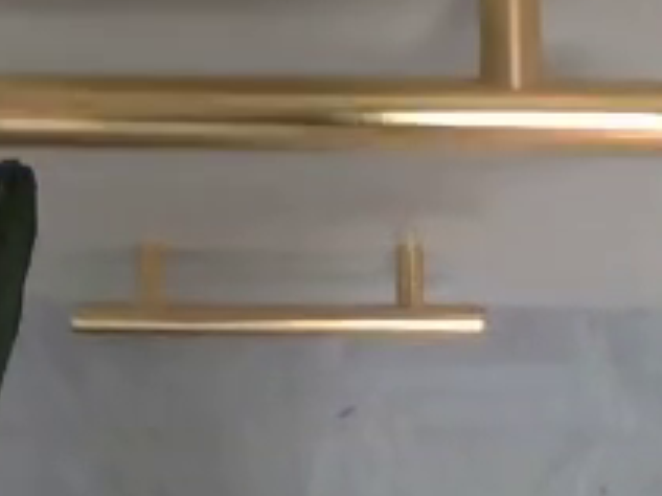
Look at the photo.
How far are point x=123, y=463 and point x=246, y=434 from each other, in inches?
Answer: Roughly 2.7in.
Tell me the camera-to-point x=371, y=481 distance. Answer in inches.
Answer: About 22.3in from the camera.
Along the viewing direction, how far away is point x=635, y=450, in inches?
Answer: Roughly 22.2in.
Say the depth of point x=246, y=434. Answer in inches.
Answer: I'd estimate 22.5in.
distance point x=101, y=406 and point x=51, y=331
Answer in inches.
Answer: Looks like 2.0in.
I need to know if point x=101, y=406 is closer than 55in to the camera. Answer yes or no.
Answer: Yes.
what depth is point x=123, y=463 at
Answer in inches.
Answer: Its depth is about 22.5in.
